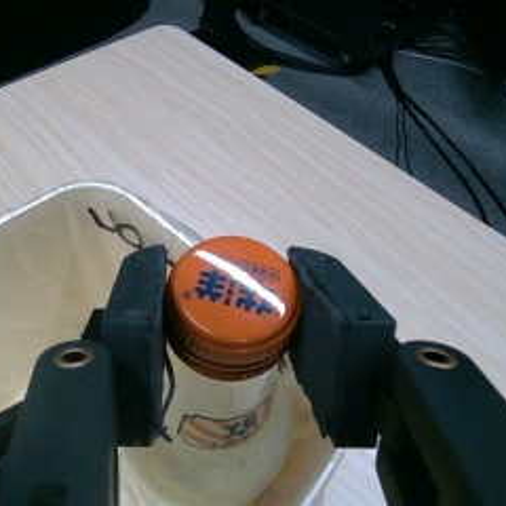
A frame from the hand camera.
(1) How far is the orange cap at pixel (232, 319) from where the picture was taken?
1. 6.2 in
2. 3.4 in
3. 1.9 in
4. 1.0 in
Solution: 2. 3.4 in
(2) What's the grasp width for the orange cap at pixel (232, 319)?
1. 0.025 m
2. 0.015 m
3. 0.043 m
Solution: 1. 0.025 m
